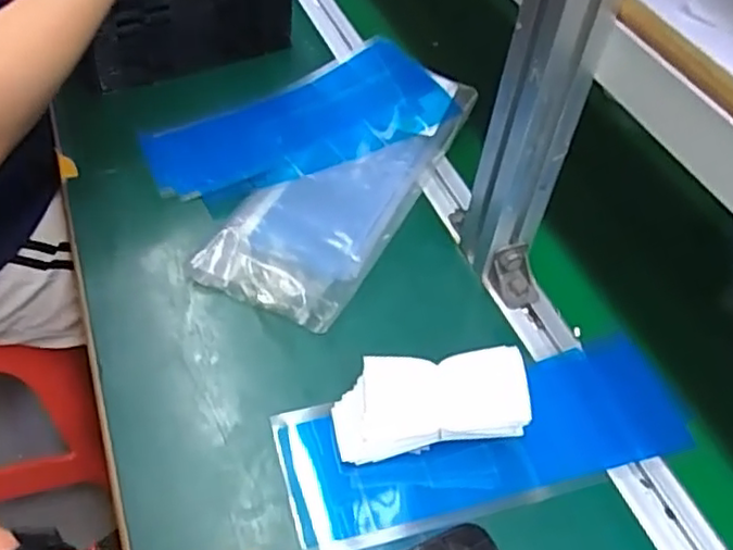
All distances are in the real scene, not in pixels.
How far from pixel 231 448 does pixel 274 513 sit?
5.1 cm

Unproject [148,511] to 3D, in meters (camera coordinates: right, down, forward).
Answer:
(-0.134, 0.145, 0.422)

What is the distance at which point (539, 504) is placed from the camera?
437mm

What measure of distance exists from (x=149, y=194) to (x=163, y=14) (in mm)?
189

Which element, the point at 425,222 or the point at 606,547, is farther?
the point at 425,222

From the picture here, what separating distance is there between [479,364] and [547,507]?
3.84 inches

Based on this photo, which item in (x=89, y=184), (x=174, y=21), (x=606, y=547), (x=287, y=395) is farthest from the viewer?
(x=174, y=21)

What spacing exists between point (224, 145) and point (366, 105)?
0.14 metres

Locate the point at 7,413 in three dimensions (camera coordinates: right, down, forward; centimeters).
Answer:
(-68.1, 26.3, 129.1)

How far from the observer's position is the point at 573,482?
0.45 metres

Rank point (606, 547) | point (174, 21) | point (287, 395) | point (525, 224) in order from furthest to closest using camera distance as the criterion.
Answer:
point (174, 21) → point (525, 224) → point (287, 395) → point (606, 547)

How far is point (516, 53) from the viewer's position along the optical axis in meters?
0.44

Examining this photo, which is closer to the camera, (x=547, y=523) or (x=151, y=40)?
(x=547, y=523)

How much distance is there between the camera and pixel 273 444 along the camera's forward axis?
45.0 centimetres

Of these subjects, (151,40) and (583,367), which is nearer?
(583,367)

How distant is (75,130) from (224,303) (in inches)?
11.02

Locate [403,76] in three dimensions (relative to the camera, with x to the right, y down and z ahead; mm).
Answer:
(36, -194, 685)

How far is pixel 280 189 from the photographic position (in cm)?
58.9

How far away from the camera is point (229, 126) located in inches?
25.59

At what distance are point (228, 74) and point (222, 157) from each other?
13.4 cm

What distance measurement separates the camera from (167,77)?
0.69 meters

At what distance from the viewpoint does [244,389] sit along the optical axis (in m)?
0.47

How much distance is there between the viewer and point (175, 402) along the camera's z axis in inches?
18.33
